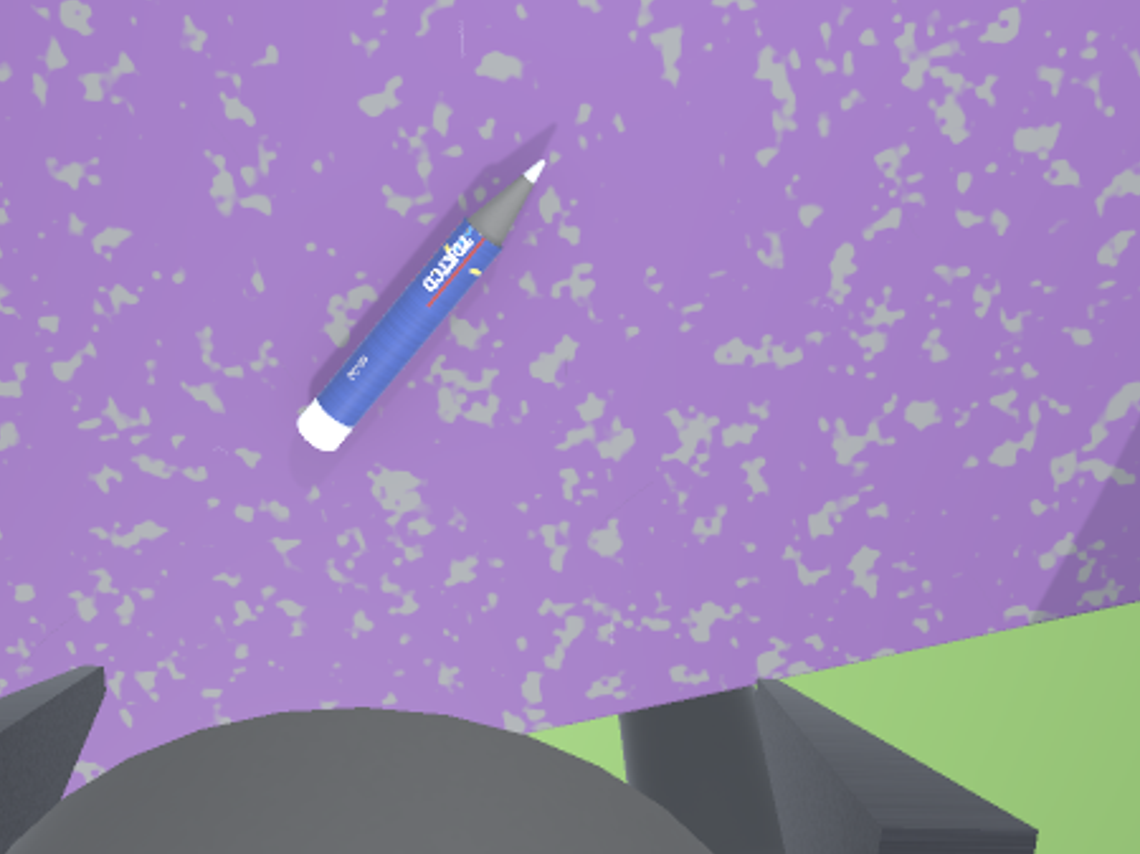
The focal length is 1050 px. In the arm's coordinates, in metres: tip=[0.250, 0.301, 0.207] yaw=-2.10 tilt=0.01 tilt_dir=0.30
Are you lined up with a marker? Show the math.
Marker: pixel (414, 315)
Going straight down, the gripper lands at: (493, 320)
Offset right in the picture ≈ -0.022 m
Offset up in the picture ≈ 0.004 m
Picture right, in the arm's axes = (cos(yaw), sin(yaw)) = (cos(-2.10), sin(-2.10)) = (-0.505, -0.863)
Picture up, in the arm's axes = (-sin(yaw), cos(yaw)) = (0.863, -0.505)
Move = offset right × picture right + offset up × picture up = -0.022 × (-0.505, -0.863) + 0.004 × (0.863, -0.505) = (0.015, 0.017) m
New position = tip + move = (0.250, 0.301) + (0.015, 0.017) = (0.265, 0.318) m
Distance to move = √(0.015² + 0.017²) = 0.023 m
Lined up (within 0.02 m)? 0.023 ≥ 0.02, so no
